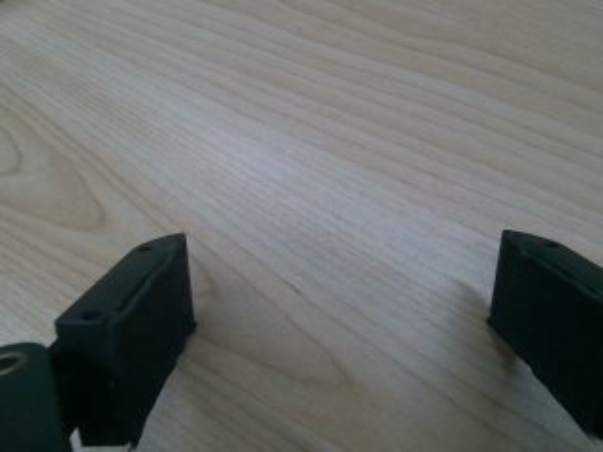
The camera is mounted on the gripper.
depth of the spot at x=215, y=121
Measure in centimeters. 13.7 centimeters
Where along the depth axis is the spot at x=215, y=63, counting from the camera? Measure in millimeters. 151 millimeters
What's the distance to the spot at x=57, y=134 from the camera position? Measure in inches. 5.3 inches
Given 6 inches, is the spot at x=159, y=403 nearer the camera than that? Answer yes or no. yes
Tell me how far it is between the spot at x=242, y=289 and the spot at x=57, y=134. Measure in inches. 3.3 inches
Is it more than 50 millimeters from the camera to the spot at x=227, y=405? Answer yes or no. yes
